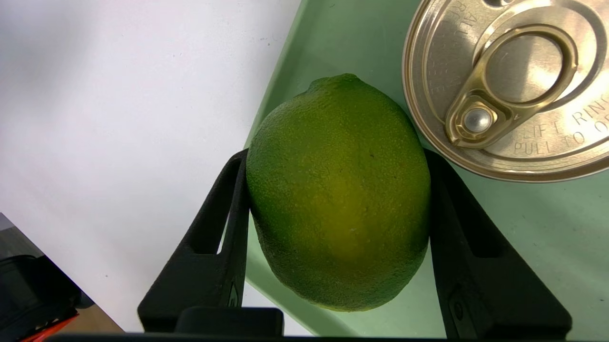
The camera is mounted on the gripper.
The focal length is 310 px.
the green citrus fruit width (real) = 0.06 m
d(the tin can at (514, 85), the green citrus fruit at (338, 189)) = 0.05 m
